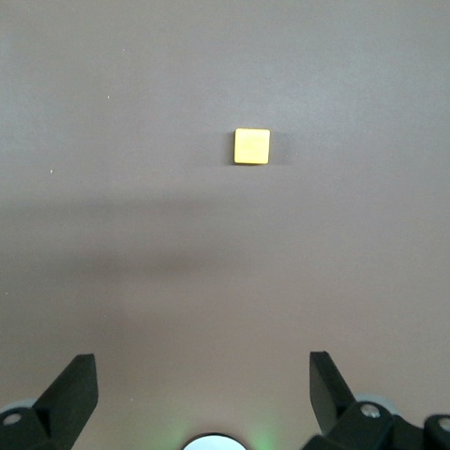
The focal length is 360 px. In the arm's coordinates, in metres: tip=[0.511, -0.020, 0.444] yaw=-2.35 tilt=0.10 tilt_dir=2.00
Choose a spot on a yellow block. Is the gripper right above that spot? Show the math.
Yellow block: pixel (250, 141)
Going straight down, the gripper lands at: (227, 206)
Gap right in the picture ≈ 0.037 m
Gap up in the picture ≈ 0.106 m
Picture right, in the arm's axes = (cos(yaw), sin(yaw)) = (cos(-2.35), sin(-2.35)) = (-0.703, -0.711)
Picture up, in the arm's axes = (-sin(yaw), cos(yaw)) = (0.711, -0.703)
Move = gap right · picture right + gap up · picture up = 0.037 · (-0.703, -0.711) + 0.106 · (0.711, -0.703) = (0.049, -0.101) m
New position = tip + move = (0.511, -0.020) + (0.049, -0.101) = (0.560, -0.121) m
Length of the move = √(0.049² + (-0.101)²) = 0.112 m
Lined up (within 0.02 m)? 0.112 ≥ 0.02, so no
